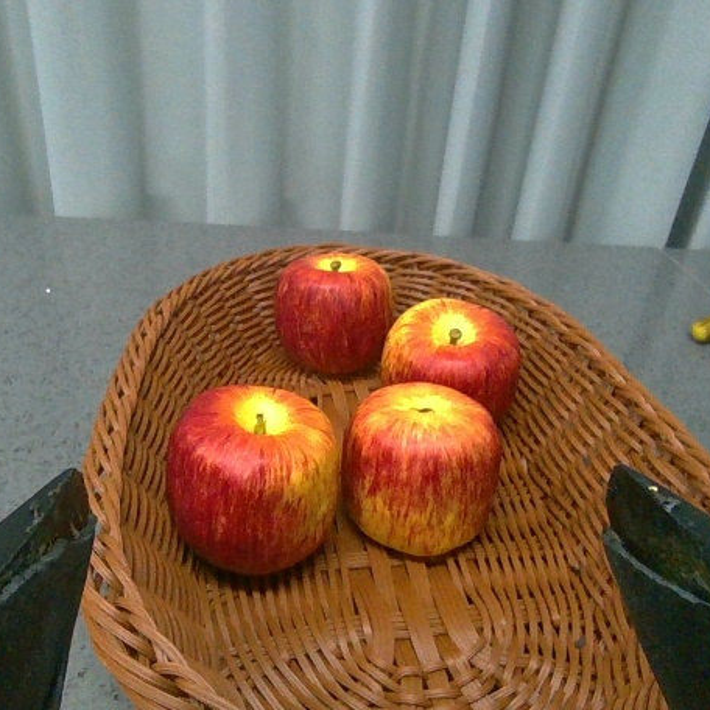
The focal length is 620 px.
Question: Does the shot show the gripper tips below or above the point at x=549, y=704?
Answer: above

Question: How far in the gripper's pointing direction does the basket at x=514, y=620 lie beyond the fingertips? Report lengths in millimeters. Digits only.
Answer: 75

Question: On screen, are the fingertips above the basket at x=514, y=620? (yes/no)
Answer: yes

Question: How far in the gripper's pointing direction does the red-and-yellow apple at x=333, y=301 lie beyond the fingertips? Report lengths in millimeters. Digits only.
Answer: 229

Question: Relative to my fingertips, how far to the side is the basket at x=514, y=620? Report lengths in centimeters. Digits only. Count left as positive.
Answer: -8.1

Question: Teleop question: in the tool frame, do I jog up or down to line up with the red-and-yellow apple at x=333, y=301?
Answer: down

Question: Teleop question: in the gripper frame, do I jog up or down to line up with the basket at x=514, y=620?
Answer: down

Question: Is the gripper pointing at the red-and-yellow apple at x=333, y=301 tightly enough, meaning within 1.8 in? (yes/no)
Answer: no

